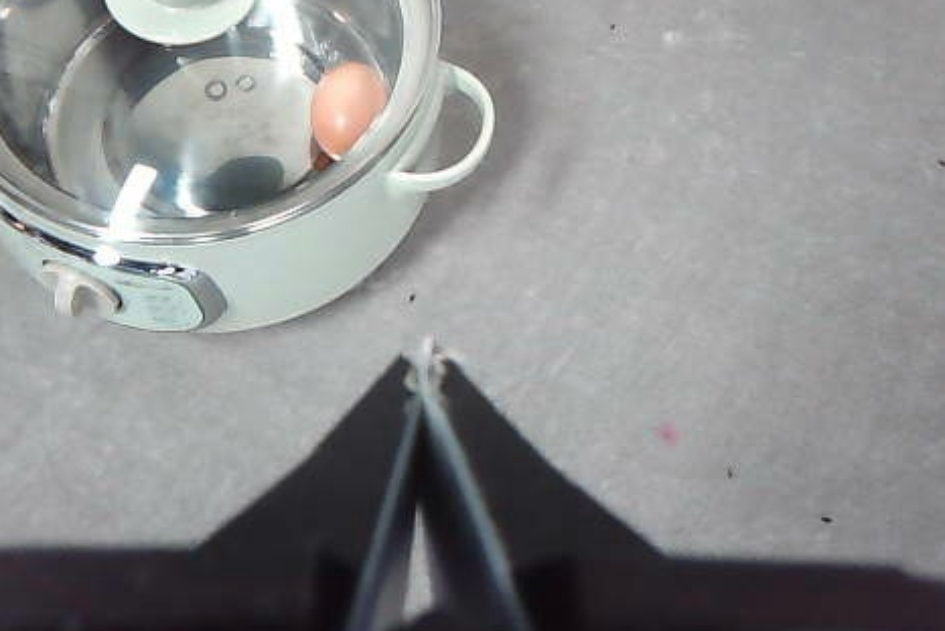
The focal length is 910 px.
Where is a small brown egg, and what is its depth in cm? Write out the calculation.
Pixel: (349, 96)
Opposite edges: (315, 132), (375, 72)
Size in the image = sqrt((375 - 315)**2 + (132 - 72)**2) = 85 px
Physical size ~ 4.6 cm
Depth = focal length * physical size / size in the image = 910 * 4.6 / 85 = 49.2 cm
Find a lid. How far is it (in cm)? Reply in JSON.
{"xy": [187, 1], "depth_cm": 39.1}
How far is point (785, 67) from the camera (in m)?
0.60
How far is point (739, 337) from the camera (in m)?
0.52
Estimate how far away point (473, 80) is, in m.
0.44
